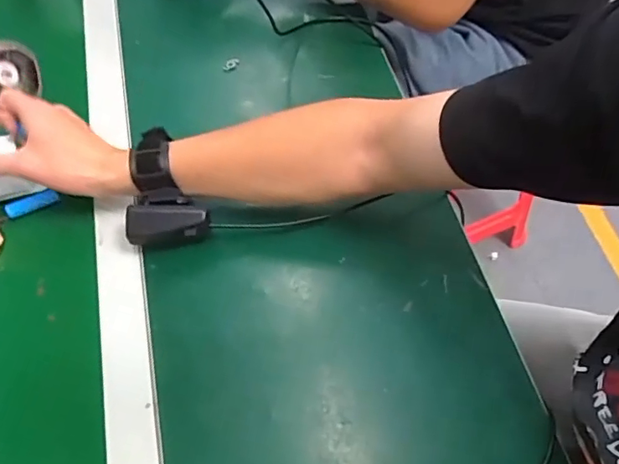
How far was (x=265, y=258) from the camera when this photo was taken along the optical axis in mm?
488

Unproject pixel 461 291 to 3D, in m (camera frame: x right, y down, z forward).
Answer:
(0.134, 0.053, 0.455)

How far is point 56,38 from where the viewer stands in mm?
816

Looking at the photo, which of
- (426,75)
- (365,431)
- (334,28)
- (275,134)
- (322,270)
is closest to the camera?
(365,431)

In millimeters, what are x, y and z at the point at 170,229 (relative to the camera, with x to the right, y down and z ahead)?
(-121, -1, 458)

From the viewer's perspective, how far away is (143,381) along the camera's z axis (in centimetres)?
42.0

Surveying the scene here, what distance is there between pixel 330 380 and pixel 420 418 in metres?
0.077

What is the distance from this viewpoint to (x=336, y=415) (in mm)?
398

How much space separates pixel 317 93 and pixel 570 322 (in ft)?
1.294

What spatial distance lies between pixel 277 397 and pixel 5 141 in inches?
13.94

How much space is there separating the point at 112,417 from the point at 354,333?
212 mm

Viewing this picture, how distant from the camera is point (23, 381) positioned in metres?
0.454

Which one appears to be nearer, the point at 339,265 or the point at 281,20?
the point at 339,265

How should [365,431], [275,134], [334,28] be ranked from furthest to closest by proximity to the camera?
[334,28] > [275,134] > [365,431]

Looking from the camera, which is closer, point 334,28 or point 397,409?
point 397,409

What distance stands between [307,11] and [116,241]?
14.43 inches

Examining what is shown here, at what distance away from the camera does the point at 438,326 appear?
0.435 meters

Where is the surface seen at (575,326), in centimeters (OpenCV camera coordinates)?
(30.7, 11.0, 58.9)

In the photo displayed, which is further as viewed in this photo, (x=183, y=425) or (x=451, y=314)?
(x=451, y=314)

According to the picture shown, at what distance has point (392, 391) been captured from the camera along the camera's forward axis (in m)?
0.406

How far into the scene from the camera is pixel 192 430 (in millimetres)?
395

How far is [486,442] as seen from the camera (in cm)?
37.6

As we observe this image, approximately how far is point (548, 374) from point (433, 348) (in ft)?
0.823
